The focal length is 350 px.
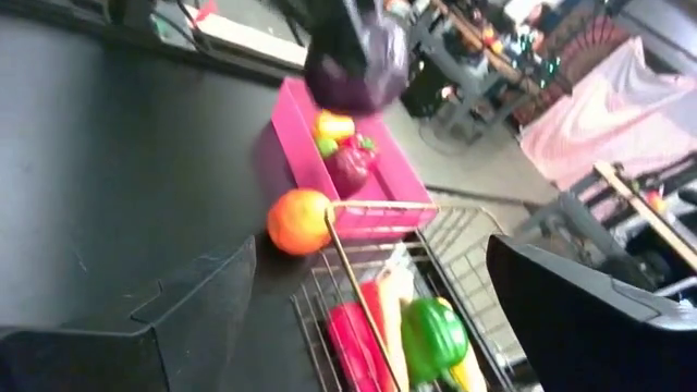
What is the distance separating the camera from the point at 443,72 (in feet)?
10.271

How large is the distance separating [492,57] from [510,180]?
4.455ft

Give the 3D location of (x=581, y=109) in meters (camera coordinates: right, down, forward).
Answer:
(2.598, -0.929, 3.905)

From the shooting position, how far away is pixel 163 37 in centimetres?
50.2

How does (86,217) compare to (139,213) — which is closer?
(86,217)

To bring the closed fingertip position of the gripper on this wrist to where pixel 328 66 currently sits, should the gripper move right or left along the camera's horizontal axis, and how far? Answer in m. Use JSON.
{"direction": "left", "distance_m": 0.021}

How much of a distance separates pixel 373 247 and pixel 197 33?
426 millimetres

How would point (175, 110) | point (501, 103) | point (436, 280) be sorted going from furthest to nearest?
point (501, 103) → point (436, 280) → point (175, 110)

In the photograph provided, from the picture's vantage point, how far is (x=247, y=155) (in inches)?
18.77

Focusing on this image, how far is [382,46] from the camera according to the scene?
198mm

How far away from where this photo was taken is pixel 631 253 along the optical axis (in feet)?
7.398

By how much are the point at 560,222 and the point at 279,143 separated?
281.5cm

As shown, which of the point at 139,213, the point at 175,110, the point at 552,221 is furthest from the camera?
the point at 552,221

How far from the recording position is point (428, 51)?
10.802ft

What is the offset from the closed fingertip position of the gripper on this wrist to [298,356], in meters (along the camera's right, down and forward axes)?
(-0.055, 0.135, 0.224)

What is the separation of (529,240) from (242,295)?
10.623 ft

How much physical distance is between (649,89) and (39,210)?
15.507 ft

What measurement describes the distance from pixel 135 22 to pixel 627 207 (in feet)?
9.823

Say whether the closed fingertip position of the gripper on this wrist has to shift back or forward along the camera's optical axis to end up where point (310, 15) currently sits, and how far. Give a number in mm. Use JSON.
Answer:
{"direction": "forward", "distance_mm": 71}

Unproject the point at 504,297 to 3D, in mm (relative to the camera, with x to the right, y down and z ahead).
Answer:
(44, 29, 99)

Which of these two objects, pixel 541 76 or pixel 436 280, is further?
pixel 541 76

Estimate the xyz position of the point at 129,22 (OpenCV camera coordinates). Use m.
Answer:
(-0.290, -0.228, 0.470)

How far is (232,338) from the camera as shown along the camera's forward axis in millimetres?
92

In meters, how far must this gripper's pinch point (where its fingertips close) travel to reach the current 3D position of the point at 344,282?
0.329

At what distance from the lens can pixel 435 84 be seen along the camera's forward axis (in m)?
3.180

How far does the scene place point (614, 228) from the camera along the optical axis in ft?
8.100

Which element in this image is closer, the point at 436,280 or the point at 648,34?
the point at 436,280
